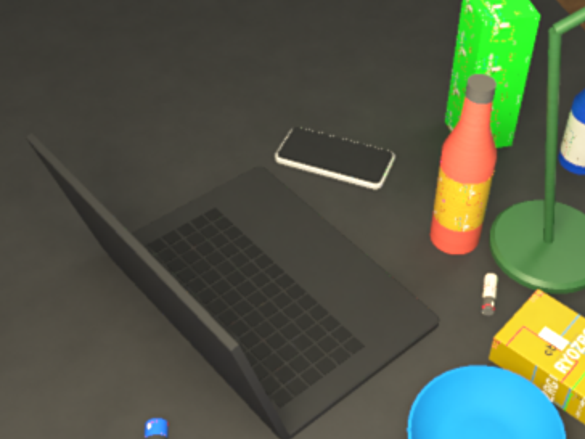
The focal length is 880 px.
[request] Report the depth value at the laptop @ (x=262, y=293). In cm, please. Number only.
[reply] 97.3
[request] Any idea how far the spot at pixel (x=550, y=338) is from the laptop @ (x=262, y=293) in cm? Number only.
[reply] 31.3
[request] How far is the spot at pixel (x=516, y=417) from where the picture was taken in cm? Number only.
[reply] 86.3
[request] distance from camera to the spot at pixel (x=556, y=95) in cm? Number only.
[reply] 83.8
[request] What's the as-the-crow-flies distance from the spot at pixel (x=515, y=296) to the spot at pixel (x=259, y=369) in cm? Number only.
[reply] 30.0
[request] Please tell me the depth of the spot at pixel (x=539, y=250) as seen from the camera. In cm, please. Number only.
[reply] 100.2
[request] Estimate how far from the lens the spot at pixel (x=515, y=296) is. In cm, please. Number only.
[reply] 97.8
